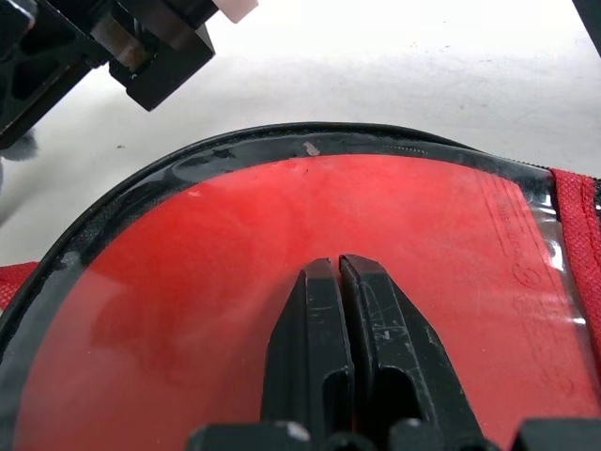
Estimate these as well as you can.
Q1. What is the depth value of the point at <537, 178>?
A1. Somewhere near 5.0in.

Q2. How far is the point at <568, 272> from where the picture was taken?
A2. It's roughly 4.2in from the lens.

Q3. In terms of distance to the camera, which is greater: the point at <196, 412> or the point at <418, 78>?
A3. The point at <418, 78>, I'd say.

